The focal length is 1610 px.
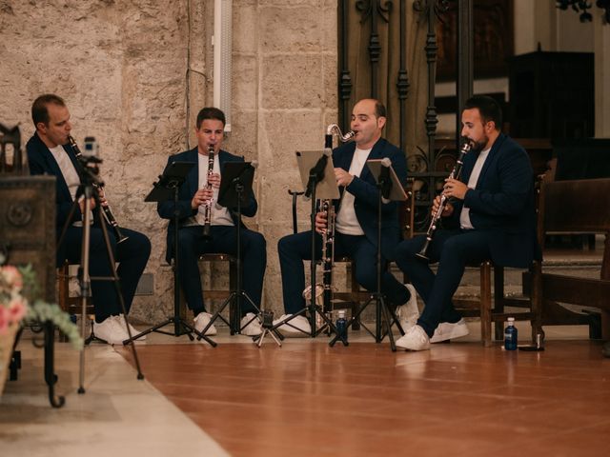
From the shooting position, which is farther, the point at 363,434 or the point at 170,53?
the point at 170,53

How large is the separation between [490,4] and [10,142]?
13.6 meters

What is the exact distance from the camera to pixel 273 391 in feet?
21.4

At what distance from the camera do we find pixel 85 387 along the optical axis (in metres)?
6.57

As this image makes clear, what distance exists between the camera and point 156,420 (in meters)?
5.64

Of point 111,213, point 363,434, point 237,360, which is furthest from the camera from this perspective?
point 111,213

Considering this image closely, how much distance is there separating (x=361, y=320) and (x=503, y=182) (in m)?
2.15

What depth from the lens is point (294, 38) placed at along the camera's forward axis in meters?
10.3

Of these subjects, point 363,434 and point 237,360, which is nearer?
point 363,434

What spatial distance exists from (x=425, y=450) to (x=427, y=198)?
5945mm

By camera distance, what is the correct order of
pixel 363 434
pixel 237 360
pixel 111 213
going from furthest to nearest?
pixel 111 213 → pixel 237 360 → pixel 363 434

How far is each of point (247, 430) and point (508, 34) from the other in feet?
47.5

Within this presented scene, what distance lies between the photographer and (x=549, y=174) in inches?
354

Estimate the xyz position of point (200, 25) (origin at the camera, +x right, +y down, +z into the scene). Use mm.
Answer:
(-653, -1273, 10060)

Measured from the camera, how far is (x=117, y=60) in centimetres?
1001

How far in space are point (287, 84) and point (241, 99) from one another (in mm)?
311

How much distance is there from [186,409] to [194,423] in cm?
38

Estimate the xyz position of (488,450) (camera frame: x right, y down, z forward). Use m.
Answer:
(0.57, 0.69, 4.98)

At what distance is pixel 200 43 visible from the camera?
33.0 ft

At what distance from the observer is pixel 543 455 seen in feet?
16.1

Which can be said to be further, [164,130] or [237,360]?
[164,130]

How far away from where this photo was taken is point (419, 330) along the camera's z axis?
8.29 m

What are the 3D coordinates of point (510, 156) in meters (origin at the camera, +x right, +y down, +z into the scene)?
(1.09, -0.38, 8.51)
